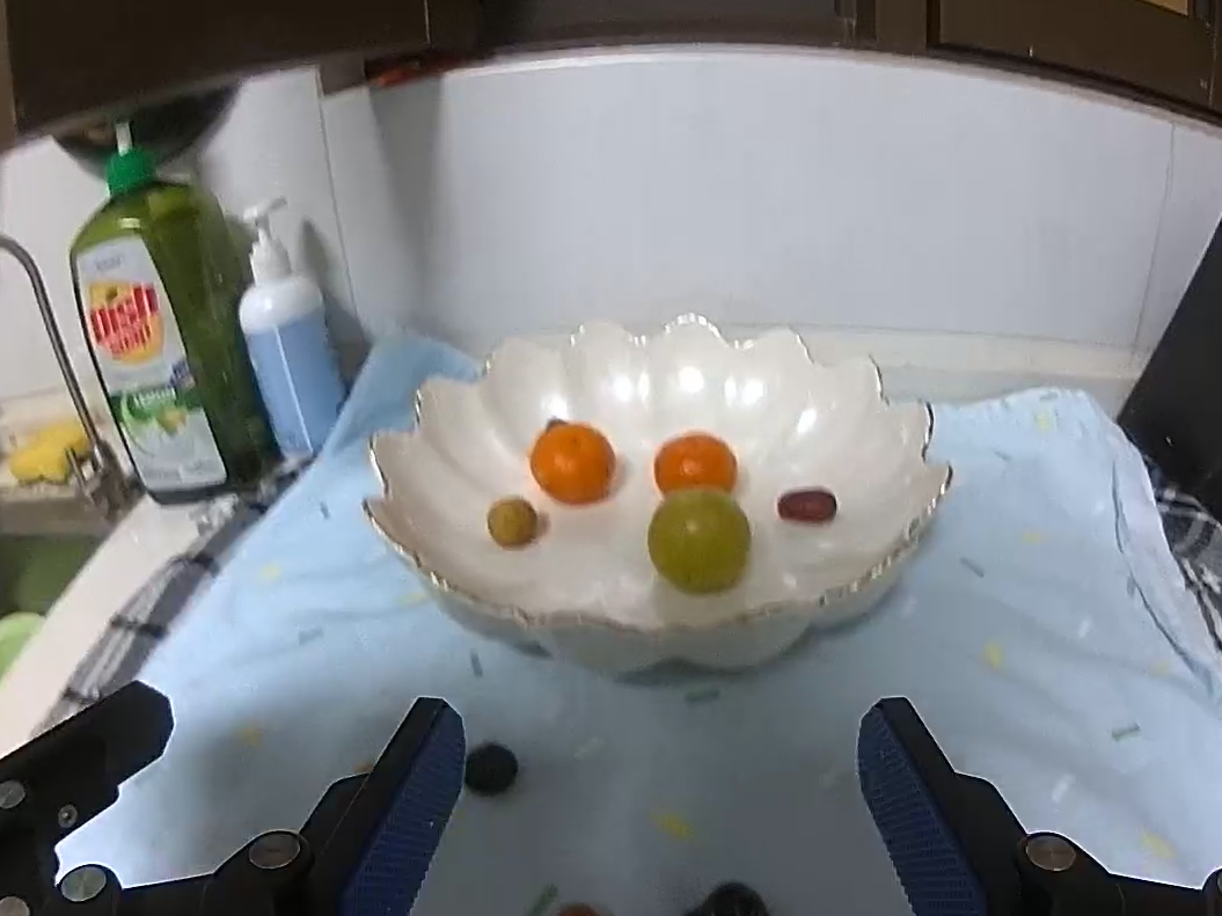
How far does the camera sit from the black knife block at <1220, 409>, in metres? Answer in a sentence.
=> The black knife block at <1220, 409> lies at roughly 0.34 m from the camera.
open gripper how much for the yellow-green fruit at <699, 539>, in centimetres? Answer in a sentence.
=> The width of the yellow-green fruit at <699, 539> is 5 cm.
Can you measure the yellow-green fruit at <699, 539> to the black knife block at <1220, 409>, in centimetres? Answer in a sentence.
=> The estimated distance from the black knife block at <1220, 409> to the yellow-green fruit at <699, 539> is 34 cm.
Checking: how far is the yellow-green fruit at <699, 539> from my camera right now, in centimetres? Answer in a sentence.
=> Relative to the camera, the yellow-green fruit at <699, 539> sits at a depth of 32 cm.
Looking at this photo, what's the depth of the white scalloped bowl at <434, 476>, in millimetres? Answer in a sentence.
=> The camera sees the white scalloped bowl at <434, 476> at a depth of 378 mm.
